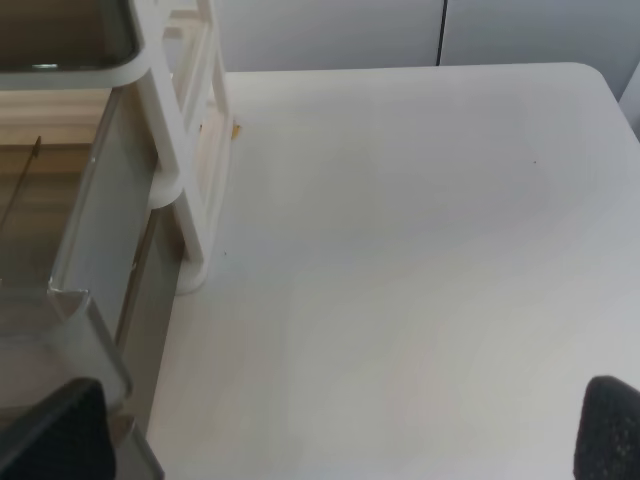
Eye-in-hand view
Pixel (553, 17) lies at roughly 69.7 cm from the camera.
The distance of pixel (560, 240) from pixel (580, 215) is about 3.5 cm.
Looking at pixel (560, 240) and pixel (598, 40), the camera sits closer to pixel (560, 240).
From where the picture was taken, pixel (195, 246) is about 43.6 cm away.
Between pixel (481, 368) and pixel (580, 215), the one more in the foreground is pixel (481, 368).
